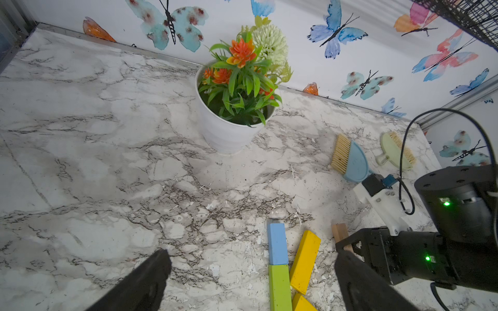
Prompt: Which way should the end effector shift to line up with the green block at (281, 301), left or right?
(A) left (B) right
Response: B

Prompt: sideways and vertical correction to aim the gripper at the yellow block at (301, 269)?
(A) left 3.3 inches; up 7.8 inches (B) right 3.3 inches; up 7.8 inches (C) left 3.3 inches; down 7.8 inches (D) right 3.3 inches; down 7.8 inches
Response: D

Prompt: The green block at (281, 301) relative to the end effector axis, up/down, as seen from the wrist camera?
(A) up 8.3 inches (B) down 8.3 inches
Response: B

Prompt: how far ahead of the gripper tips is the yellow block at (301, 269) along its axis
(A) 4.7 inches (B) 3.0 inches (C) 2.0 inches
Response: A

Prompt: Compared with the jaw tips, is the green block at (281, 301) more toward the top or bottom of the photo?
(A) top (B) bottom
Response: B

